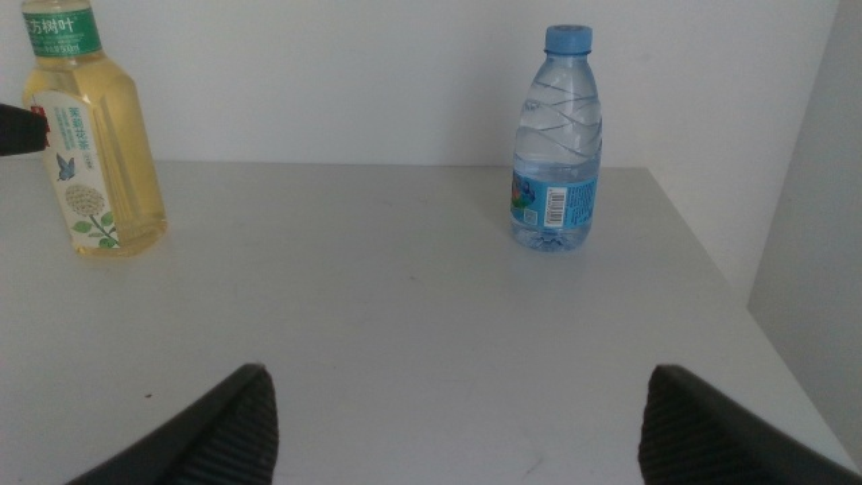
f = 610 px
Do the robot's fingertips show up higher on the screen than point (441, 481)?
Yes.
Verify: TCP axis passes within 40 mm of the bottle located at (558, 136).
no
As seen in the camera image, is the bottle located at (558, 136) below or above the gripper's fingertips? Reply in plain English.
In the camera image, the bottle located at (558, 136) is above the gripper's fingertips.
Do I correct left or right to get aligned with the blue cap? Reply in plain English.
Right, judging by the image.
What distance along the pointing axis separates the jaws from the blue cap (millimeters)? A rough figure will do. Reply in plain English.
337 mm.
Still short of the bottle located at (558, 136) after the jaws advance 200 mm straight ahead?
yes
